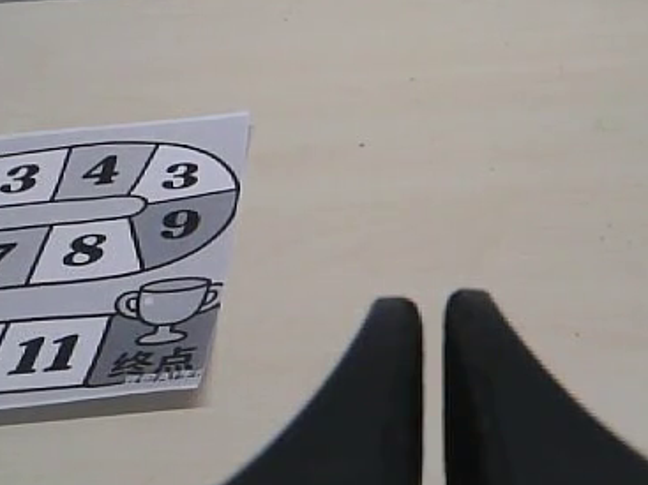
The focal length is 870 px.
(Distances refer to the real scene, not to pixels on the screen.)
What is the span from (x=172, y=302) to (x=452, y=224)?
138 millimetres

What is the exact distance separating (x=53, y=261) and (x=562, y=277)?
24.4 cm

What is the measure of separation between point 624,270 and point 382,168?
0.143 metres

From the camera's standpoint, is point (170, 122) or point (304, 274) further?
point (170, 122)

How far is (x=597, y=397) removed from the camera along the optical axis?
0.338 meters

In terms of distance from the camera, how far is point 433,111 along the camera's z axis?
0.508 m

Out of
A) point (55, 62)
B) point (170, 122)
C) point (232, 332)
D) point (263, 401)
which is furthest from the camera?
point (55, 62)

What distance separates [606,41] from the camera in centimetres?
55.0

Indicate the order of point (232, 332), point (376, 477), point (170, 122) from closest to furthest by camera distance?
point (376, 477), point (232, 332), point (170, 122)

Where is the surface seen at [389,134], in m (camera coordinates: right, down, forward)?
(0.037, -0.062, 0.494)

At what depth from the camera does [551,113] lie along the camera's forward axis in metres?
0.492

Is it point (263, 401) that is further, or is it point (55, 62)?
point (55, 62)

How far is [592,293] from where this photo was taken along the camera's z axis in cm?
38.0

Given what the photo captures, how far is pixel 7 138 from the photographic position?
0.537 m

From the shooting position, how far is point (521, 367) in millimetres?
93

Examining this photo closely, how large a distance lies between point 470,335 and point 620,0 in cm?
55.8

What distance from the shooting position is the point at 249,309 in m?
0.399

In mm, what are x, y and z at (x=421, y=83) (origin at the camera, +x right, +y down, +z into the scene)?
(60, -99, 535)

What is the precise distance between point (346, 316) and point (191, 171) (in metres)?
0.149

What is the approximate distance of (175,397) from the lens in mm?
366

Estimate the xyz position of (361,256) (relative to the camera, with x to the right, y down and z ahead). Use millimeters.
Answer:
(18, 7, 417)

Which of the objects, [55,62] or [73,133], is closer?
[73,133]

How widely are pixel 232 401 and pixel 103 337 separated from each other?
0.072 metres
